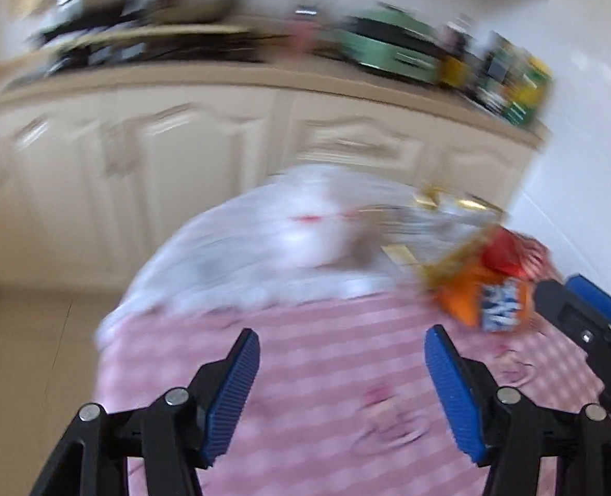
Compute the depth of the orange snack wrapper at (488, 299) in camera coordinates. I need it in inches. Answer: 11.1 inches from the camera.
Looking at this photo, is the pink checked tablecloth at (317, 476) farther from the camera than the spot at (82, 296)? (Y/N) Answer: N.
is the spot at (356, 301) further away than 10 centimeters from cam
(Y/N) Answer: Y.
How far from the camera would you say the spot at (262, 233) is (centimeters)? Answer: It's 33.4 centimeters away.
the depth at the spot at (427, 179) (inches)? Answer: Somewhere near 33.0 inches.
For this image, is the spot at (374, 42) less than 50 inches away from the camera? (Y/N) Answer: Y.
